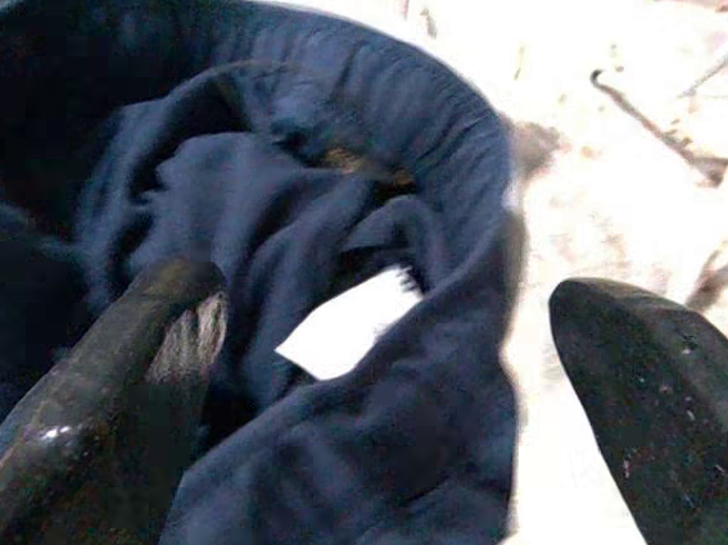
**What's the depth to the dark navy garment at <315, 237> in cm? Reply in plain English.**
The image puts the dark navy garment at <315, 237> at a depth of 16.5 cm.

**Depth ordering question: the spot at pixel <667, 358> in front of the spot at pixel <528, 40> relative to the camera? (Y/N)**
Y

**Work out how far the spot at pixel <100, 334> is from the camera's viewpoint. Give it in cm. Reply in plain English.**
The scene depth at the spot at pixel <100, 334> is 6.7 cm.

